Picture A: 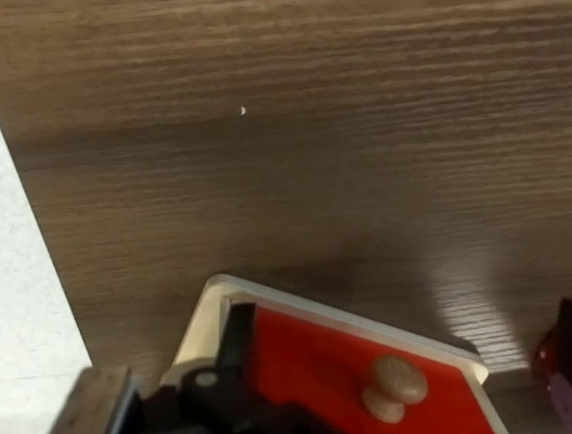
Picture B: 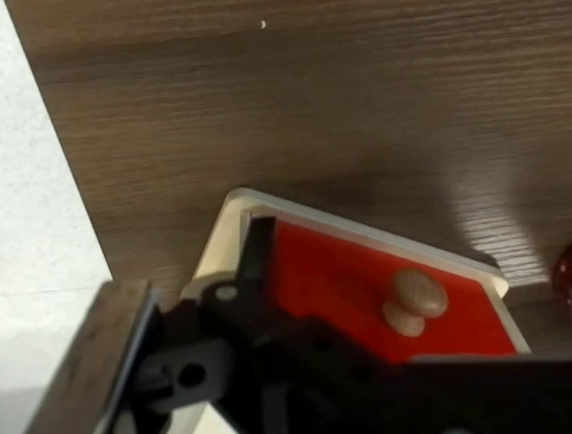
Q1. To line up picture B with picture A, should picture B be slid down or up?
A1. down

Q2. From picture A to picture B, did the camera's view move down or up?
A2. down

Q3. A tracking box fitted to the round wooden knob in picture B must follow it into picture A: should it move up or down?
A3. down

